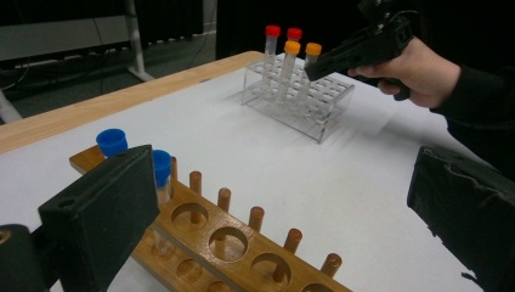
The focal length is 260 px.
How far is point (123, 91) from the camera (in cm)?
48.2
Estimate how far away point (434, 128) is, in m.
0.475
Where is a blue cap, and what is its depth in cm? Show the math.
Location: (112, 141)
Edge pixels: (100, 146), (124, 136)
Apparent span = √((124 − 100)² + (146 − 136)²) = 26 px
Physical span ≈ 1.5 cm
Depth = focal length × physical span ÷ apparent span = 260 × 1.5 ÷ 26 = 15.0 cm
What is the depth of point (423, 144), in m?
0.429
